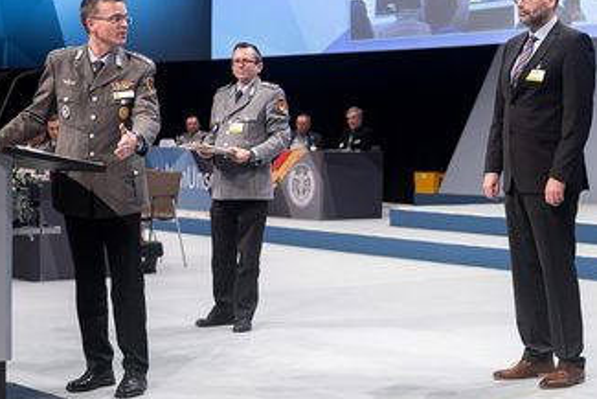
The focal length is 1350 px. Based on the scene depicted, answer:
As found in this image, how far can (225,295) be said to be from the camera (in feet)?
22.5

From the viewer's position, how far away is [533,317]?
5303 mm

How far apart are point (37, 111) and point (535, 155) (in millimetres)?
1835

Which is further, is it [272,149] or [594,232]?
[594,232]

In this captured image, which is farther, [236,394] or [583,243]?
[583,243]

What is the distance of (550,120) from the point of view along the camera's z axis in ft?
16.5

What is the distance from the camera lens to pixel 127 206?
4.83 meters

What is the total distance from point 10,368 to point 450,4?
844 cm

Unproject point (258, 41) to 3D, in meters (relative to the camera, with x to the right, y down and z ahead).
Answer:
(-0.46, -1.80, 15.36)

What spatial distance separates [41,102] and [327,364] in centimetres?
168

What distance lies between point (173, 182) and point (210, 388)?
4694mm

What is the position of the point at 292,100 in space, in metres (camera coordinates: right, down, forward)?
(-0.07, -1.26, 17.13)

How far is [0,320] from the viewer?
443cm

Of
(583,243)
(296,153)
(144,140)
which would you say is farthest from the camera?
(296,153)

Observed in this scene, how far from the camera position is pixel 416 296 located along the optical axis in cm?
814

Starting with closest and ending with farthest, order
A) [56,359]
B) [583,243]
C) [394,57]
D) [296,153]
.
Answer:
[56,359], [583,243], [296,153], [394,57]

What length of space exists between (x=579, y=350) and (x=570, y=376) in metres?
0.13

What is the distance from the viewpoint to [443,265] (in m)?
10.0

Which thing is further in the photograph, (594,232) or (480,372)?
(594,232)

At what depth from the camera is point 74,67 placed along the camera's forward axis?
15.9 ft

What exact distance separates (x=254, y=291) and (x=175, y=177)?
10.4 ft

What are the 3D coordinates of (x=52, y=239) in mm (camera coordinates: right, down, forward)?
(-1585, 260, 8775)

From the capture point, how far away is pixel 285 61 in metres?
17.2
